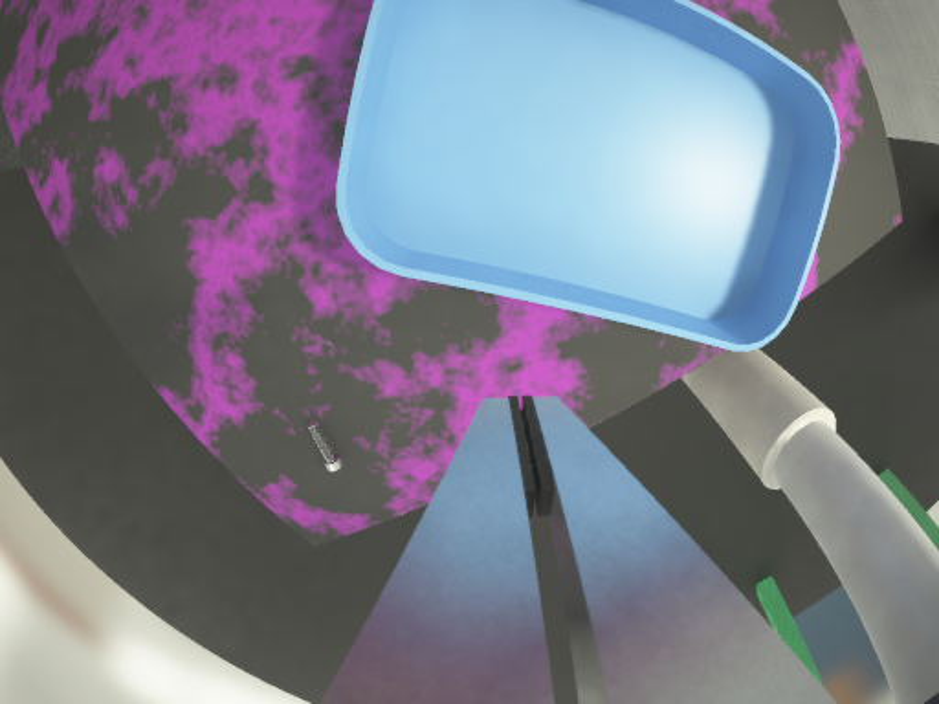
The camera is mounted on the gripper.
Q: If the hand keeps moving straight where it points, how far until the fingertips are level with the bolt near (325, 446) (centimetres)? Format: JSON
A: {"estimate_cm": 13.6}
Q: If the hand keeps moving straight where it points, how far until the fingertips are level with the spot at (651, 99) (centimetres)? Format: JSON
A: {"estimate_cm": 13.4}
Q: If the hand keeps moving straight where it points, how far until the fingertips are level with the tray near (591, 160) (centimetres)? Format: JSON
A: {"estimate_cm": 13.5}
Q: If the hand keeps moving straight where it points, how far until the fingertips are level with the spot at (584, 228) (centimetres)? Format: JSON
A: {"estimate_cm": 13.6}
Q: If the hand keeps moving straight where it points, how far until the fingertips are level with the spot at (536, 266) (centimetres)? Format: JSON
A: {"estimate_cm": 13.7}
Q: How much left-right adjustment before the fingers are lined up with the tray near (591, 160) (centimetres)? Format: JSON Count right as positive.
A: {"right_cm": 5.2}
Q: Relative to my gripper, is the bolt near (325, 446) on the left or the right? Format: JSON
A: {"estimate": "left"}
